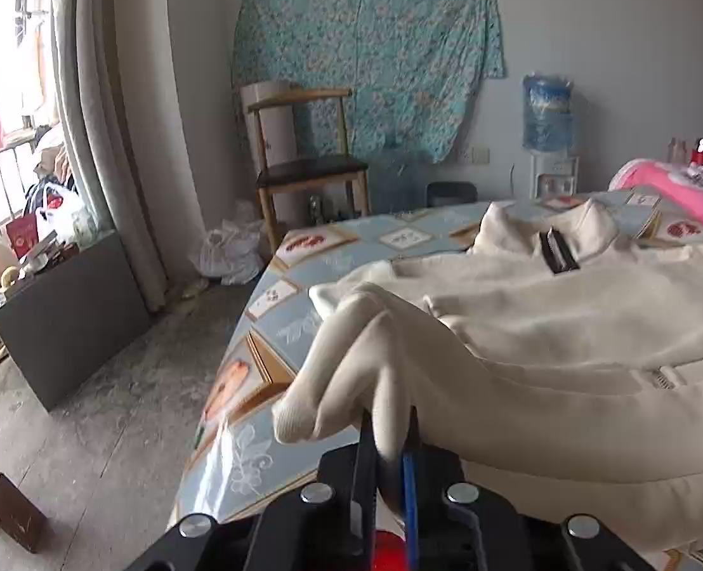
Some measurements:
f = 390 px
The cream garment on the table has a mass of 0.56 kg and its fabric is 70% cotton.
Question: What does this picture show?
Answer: A black gripper is holding part of a garment over a table with a patterned cover, in a room with a chair, a curtain and a water dispenser.

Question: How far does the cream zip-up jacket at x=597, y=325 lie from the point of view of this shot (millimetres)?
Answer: approximately 271 mm

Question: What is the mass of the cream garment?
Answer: The cream garment has a mass of 0.56 kg.

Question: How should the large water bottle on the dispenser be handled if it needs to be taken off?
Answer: Grip it firmly with both hands and lift it straight up, keeping it steady in case water spills.

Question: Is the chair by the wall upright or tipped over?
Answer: The chair is standing upright.

